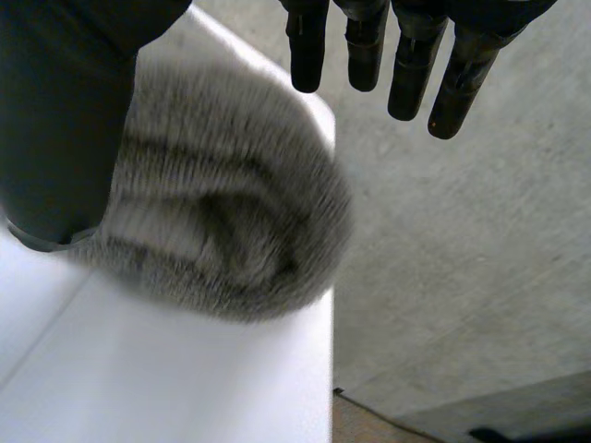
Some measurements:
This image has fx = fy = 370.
What's the distance from my viewpoint to the surface at (415, 287)?
1: 29.9 inches
2: 13.7 inches
3: 6.3 inches
1: 29.9 inches

Tell me the distance between the camera and the surface at (431, 87).
1: 20.4 inches
2: 39.7 inches
3: 10.5 inches
4: 5.4 inches
1: 20.4 inches

Checking: how far is the surface at (493, 316) from my camera right now?
1: 31.0 inches
2: 16.7 inches
1: 31.0 inches

